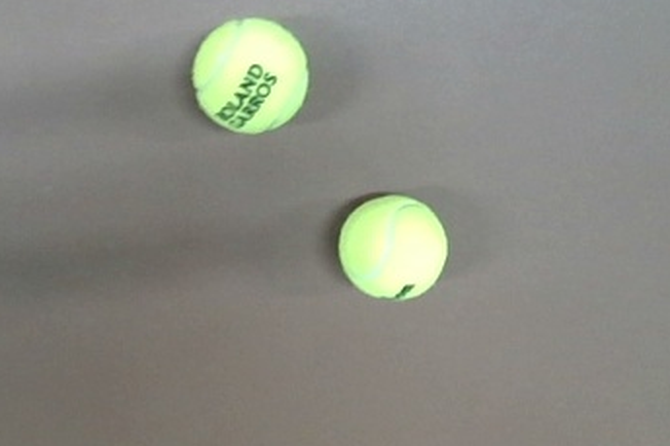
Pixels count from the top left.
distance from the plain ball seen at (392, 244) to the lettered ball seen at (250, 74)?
roughly 13.4 centimetres
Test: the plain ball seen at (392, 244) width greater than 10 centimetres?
no
